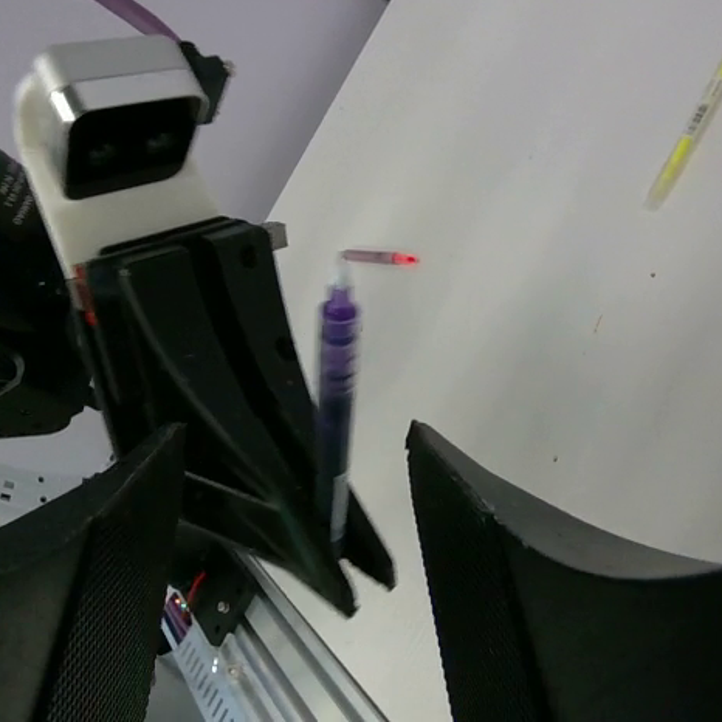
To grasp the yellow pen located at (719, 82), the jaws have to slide right.
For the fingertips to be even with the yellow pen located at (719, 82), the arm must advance 13.0 inches.
